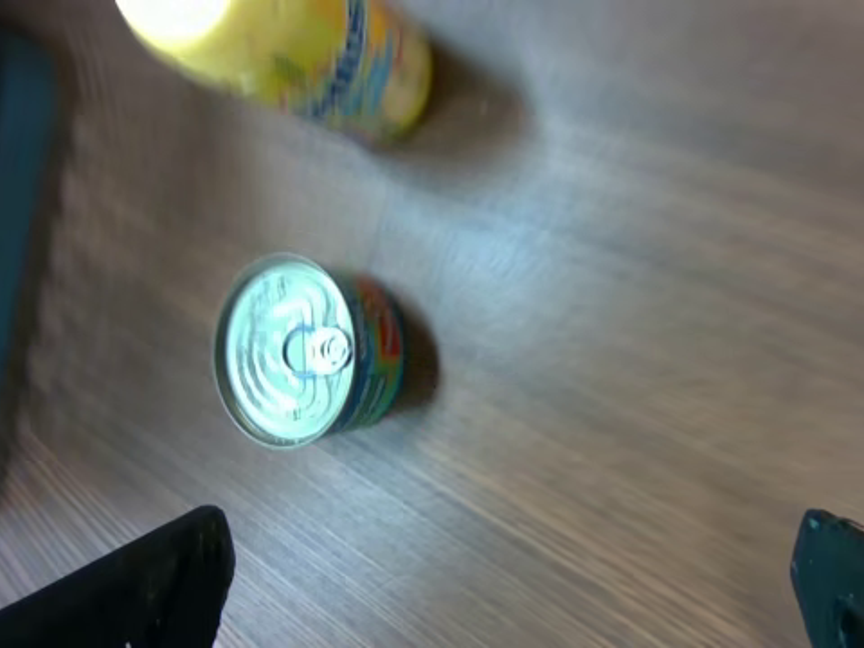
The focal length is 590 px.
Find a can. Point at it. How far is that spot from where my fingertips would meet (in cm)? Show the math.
Where the fingertips would meet: pixel (511, 536), depth ~ 9.5 cm
Can: pixel (308, 333), depth ~ 22.4 cm
Ahead = object depth - fingertip depth = 22.4 - 9.5 = 12.9 cm
Right of the fingertips ~ -7.8 cm
Down from the fingertips ~ -3.0 cm
Total distance = sqrt(ahead**2 + right**2 + down**2) = sqrt(12.9**2 + (-7.8)**2 + (-3.0)**2) = 15.4 cm
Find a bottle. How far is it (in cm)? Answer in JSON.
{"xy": [324, 60], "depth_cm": 18.7}
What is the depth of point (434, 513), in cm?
23.5
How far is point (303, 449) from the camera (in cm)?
26.4
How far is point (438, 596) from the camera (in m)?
0.23
